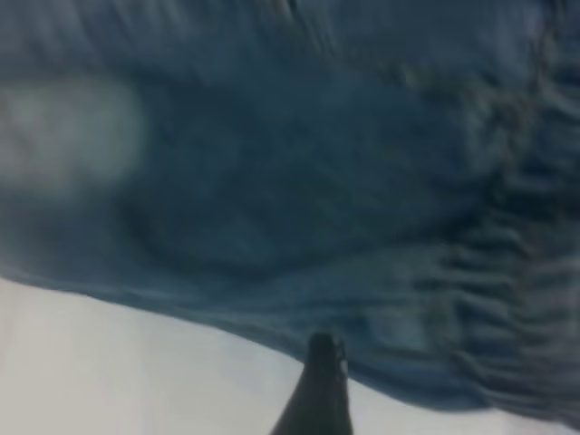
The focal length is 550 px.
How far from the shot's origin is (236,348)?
271 mm

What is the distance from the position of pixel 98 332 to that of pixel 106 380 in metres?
0.027

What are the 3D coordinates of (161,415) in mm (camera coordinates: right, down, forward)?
(-65, 102, 292)

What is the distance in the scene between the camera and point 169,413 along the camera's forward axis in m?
0.289

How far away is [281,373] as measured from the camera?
257 mm

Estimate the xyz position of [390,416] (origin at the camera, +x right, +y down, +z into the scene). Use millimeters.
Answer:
(44, 82, 234)

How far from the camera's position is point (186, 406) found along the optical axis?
0.284m

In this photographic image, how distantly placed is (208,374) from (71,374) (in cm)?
10.3

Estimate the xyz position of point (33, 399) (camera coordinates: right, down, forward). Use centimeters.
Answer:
(-15.6, 11.0, 34.5)

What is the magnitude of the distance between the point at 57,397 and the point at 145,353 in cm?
7.7

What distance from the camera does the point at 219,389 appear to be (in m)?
0.274

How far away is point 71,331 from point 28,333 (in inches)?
1.57

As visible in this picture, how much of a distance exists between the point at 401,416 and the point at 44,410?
224 mm

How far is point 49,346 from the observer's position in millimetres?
341

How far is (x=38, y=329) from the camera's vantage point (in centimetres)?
34.7

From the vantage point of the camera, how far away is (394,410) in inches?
9.17

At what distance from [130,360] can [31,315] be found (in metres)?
0.088

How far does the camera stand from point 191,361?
0.934ft
